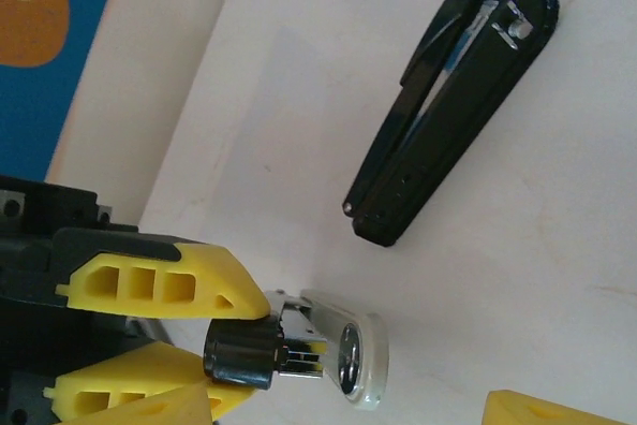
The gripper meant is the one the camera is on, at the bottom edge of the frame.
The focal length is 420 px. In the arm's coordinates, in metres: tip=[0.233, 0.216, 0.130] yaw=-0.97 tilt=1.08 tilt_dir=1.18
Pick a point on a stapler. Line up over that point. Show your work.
Stapler: at (450, 119)
Going straight down, the gripper lands at: (552, 413)
Offset right in the picture: about -0.021 m
Offset up in the picture: about 0.146 m
Picture right, in the arm's axes = (cos(yaw), sin(yaw)) = (cos(-0.97), sin(-0.97)) = (0.565, -0.825)
Picture up, in the arm's axes = (-sin(yaw), cos(yaw)) = (0.825, 0.565)
Move = offset right * picture right + offset up * picture up = -0.021 * (0.565, -0.825) + 0.146 * (0.825, 0.565) = (0.109, 0.100) m
New position = tip + move = (0.233, 0.216) + (0.109, 0.100) = (0.342, 0.316) m
Length of the move = sqrt(0.109^2 + 0.100^2) = 0.148 m
Already lined up (within 0.02 m)? 0.148 >= 0.02, so no
